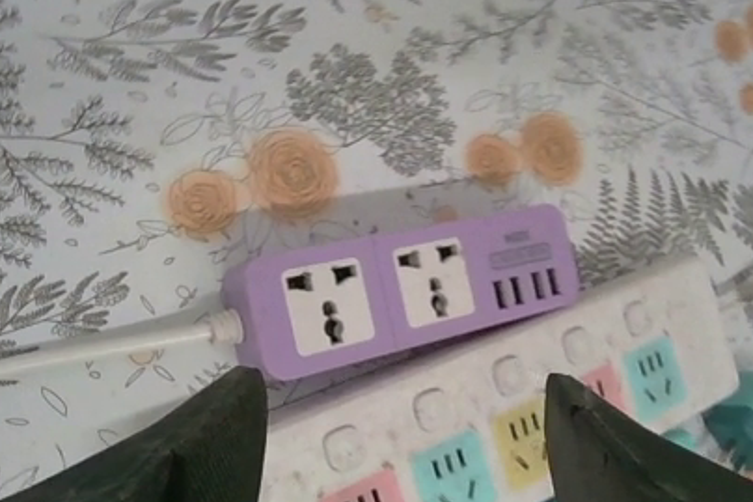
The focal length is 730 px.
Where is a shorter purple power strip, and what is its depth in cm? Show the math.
Position in the image: (336, 305)
Edge pixels: (388, 233), (414, 346)
Apparent span = √((414 − 388)² + (346 − 233)²) = 116 px
True span ≈ 4.8 cm
Distance = focal length × true span / apparent span = 730 × 4.8 / 116 = 30.2 cm
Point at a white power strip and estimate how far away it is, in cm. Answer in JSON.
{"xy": [394, 469], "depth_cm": 29.3}
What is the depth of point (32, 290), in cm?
26.6
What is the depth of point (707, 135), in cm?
44.7
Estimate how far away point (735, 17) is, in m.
0.47
